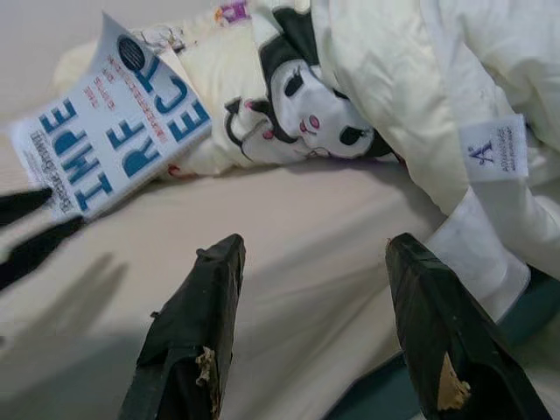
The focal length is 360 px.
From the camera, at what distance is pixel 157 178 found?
374 mm

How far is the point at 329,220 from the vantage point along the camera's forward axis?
0.282 metres

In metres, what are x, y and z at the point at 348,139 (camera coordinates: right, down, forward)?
(0.057, -0.056, 0.300)

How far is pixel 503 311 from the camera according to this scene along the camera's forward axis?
0.286 meters

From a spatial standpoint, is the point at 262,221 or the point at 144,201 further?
the point at 144,201

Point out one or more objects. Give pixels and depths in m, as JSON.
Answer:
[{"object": "comforter", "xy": [395, 79], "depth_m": 0.239}]

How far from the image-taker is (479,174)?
0.228 m

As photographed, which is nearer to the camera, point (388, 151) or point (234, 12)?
point (388, 151)

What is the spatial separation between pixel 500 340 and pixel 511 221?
0.213m

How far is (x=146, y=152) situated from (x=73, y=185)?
86 mm

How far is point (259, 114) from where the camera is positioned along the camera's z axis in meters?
0.305

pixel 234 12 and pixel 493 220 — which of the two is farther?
pixel 234 12

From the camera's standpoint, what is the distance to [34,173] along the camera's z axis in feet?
1.206

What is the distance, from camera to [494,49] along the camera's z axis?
0.240m

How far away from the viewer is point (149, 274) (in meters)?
0.279

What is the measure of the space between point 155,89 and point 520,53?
1.004 feet

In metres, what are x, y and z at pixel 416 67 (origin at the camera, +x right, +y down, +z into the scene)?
(0.090, -0.091, 0.233)

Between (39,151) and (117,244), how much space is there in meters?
0.154
